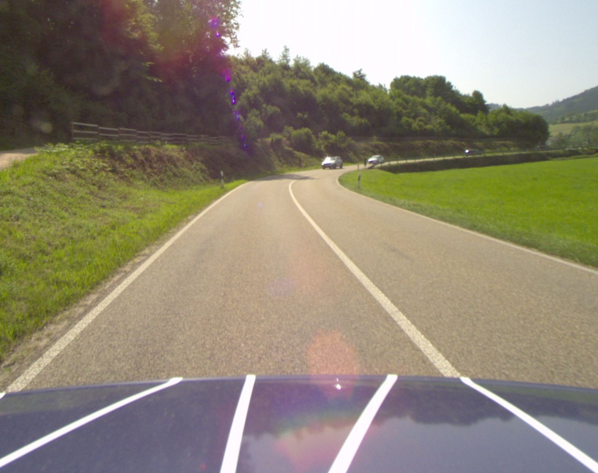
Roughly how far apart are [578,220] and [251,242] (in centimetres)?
1271

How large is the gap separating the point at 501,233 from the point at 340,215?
14.7ft

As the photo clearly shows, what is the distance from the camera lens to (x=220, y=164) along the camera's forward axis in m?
36.5

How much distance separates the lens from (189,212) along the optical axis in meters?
13.5

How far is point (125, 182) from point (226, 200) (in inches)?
170

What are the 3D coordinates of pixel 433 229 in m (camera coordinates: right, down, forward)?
(2.95, -0.21, 10.01)

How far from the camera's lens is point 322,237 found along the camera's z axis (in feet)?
29.7

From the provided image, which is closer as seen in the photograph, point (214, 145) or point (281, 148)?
point (214, 145)

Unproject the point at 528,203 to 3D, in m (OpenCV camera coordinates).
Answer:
(11.56, -1.88, 23.11)

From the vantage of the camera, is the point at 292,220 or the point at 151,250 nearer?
the point at 151,250

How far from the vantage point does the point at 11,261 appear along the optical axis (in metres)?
5.51

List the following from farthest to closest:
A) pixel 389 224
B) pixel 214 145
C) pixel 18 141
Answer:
1. pixel 214 145
2. pixel 18 141
3. pixel 389 224

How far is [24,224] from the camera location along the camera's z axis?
7.13 metres

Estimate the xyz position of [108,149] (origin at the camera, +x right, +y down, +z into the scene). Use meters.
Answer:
(-8.96, -3.97, 18.17)

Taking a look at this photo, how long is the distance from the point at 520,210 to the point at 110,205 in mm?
17114

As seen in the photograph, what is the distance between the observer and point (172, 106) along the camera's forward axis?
4658cm

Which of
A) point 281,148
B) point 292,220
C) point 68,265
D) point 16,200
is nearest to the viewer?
point 68,265

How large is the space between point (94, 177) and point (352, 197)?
10.5 meters

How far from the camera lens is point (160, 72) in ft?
152

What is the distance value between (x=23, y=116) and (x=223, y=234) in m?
16.2

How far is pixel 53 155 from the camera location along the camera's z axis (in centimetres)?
1429

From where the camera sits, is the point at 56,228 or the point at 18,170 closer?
the point at 56,228

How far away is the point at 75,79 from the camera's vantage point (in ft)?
89.7
